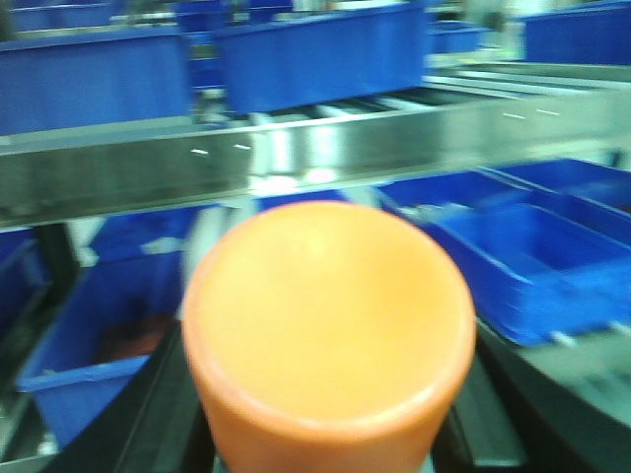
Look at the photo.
Between the spot at <484, 143> and the spot at <117, 204>, how far is it? Report lengths in cm. Just the number.
56.3

Along the viewing direction, how far away is the spot at <571, 263>? Report lengths in cm. Just the number.
128.8

the depth at the spot at <74, 196>? Report lengths in cm. Just the number.
65.9

What's the depth of the spot at <283, 128> in this frame? Report lengths in cm. Just the number.
66.4

Identify whichever of the spot at <484, 143> and the spot at <292, 285> lies farther from the camera.
spot at <484, 143>

Compare the spot at <117, 204> with the spot at <526, 126>: which one is closer to the camera?
spot at <117, 204>

